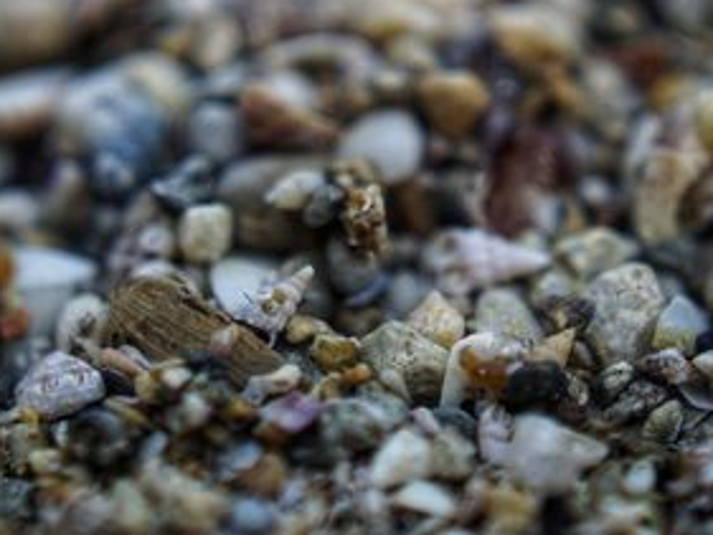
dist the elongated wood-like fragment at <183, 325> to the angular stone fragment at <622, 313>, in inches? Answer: Just about 1.0 in.
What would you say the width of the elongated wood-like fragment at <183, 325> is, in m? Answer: About 0.004 m.
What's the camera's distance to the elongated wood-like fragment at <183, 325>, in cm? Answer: I'd say 12.4 cm.
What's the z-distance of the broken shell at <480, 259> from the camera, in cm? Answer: About 13.2 cm from the camera.
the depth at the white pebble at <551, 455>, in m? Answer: That's 0.117 m.
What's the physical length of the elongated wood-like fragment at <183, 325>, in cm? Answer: Probably 1.0 cm.
